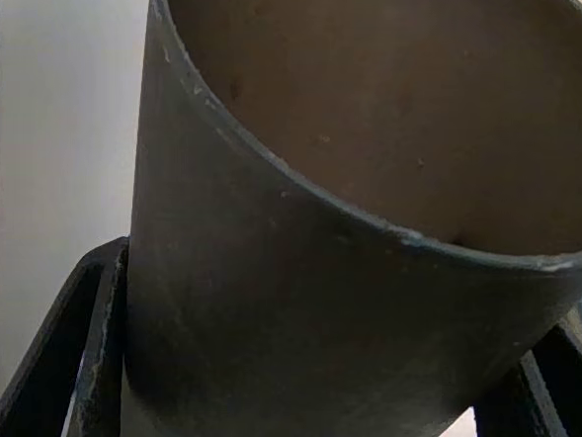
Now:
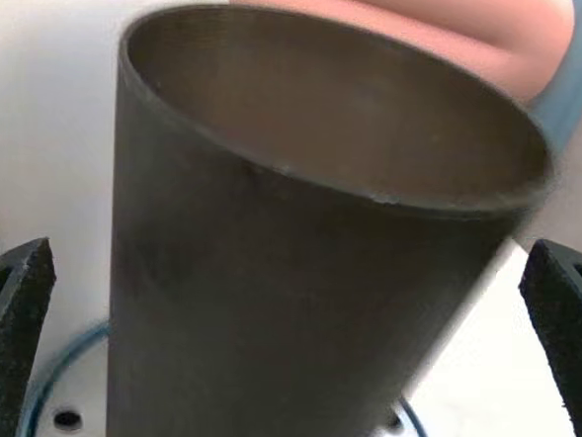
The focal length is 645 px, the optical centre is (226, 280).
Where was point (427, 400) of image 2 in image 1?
hidden
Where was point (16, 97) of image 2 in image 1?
[26, 122]
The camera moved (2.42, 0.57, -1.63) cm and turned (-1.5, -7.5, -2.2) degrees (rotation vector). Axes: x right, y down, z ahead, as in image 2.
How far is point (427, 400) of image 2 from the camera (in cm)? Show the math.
In image 1: hidden, so can't triangulate
Depth ≈ 30.1 cm
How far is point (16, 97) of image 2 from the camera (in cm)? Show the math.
In image 1: (26, 122)
Lens distortion: small
Corrected for the turn = (26, 122) rotated by (1.5, 7.5, 2.2) degrees = (121, 103)
Shift in x = 121 - 16 = 105 px
Pixels from centre = 121 - 226 = -105 px
Depth = (focal length · move right - pixels from centre · move ahead) / shift = (645 · 2.42 - (-105) · (-1.63)) / 105 = (1560.9 - 171.15) / 105 = 1389.75 / 105 = 13.2 cm
